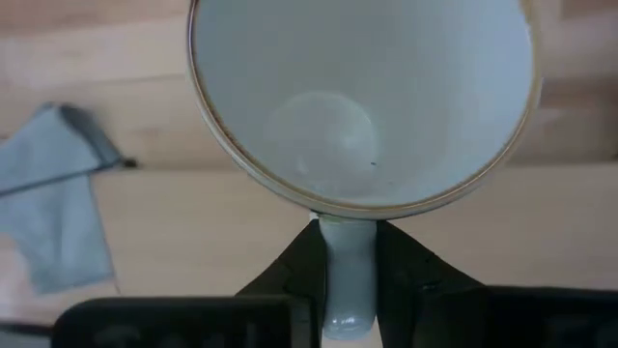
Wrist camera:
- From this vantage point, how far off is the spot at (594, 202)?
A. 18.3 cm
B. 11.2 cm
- A. 18.3 cm
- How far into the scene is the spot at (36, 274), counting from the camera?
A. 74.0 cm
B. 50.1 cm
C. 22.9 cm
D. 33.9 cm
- D. 33.9 cm
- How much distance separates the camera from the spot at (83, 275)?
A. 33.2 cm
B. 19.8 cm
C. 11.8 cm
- A. 33.2 cm
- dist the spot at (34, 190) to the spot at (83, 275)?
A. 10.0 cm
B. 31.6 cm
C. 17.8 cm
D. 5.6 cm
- A. 10.0 cm
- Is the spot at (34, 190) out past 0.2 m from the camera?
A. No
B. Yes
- B. Yes
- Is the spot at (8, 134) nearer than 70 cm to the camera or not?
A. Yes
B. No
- A. Yes
